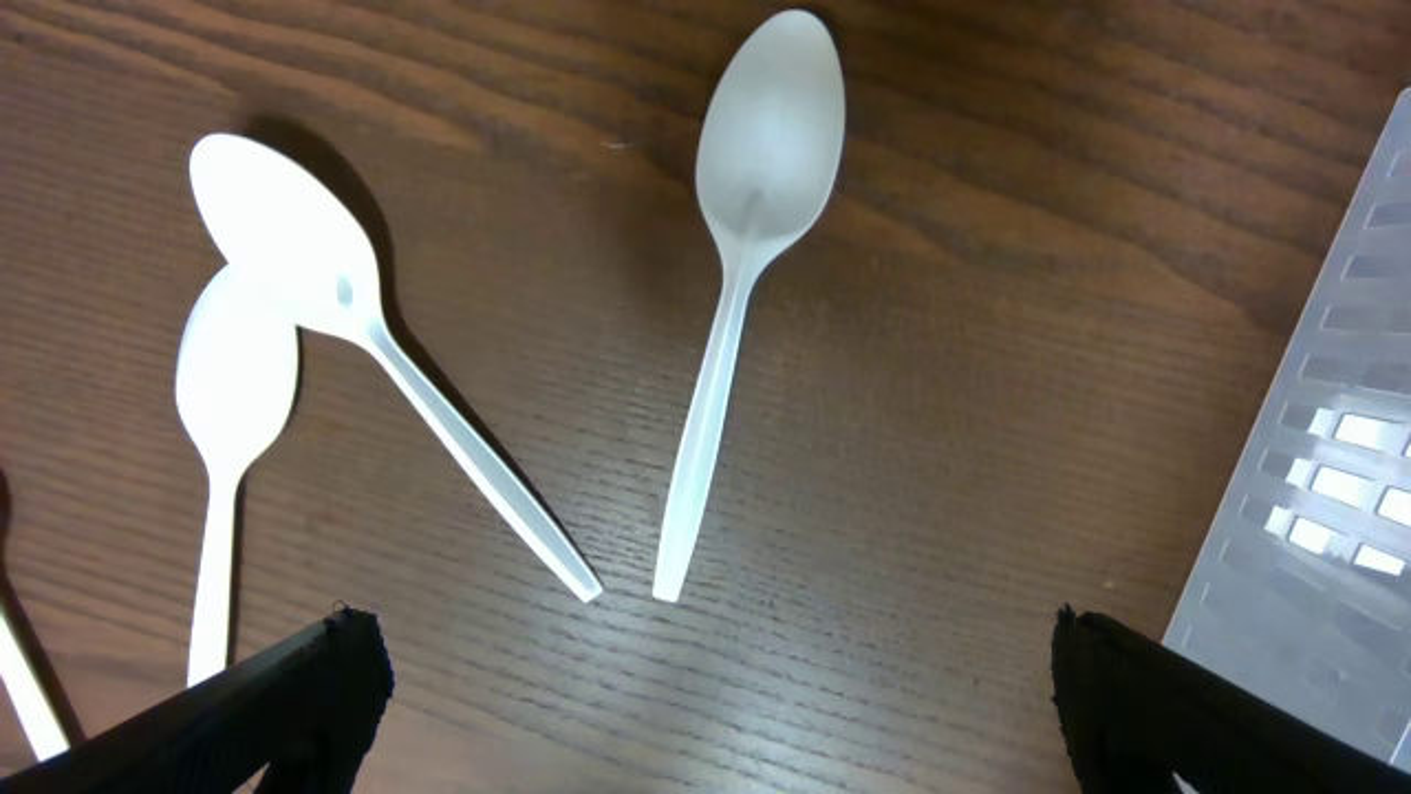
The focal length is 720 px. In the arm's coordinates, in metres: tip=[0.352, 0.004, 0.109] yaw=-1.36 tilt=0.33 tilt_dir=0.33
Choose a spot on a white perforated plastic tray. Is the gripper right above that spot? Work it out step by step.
White perforated plastic tray: pixel (1290, 618)
Where the gripper would land: (724, 461)
Error right in the picture ≈ 0.141 m
Error up in the picture ≈ -0.028 m
Picture right, in the arm's axes = (cos(yaw), sin(yaw)) = (cos(-1.36), sin(-1.36)) = (0.209, -0.978)
Picture up, in the arm's axes = (-sin(yaw), cos(yaw)) = (0.978, 0.209)
Move = error right · picture right + error up · picture up = 0.141 · (0.209, -0.978) + (-0.028) · (0.978, 0.209) = (0.002, -0.144) m
New position = tip + move = (0.352, 0.004) + (0.002, -0.144) = (0.354, -0.140) m
Length of the move = √(0.002² + (-0.144)²) = 0.144 m
Lined up (within 0.02 m)? 0.144 ≥ 0.02, so no
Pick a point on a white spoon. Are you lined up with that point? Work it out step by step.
White spoon: pixel (237, 360)
Where the gripper would land: (724, 461)
Error right in the picture ≈ -0.148 m
Error up in the picture ≈ 0.028 m
Picture right, in the arm's axes = (cos(yaw), sin(yaw)) = (cos(-1.36), sin(-1.36)) = (0.209, -0.978)
Picture up, in the arm's axes = (-sin(yaw), cos(yaw)) = (0.978, 0.209)
Move = error right · picture right + error up · picture up = -0.148 · (0.209, -0.978) + 0.028 · (0.978, 0.209) = (-0.004, 0.151) m
New position = tip + move = (0.352, 0.004) + (-0.004, 0.151) = (0.348, 0.155) m
Length of the move = √((-0.004)² + 0.151²) = 0.151 m
Lined up (within 0.02 m)? 0.151 ≥ 0.02, so no
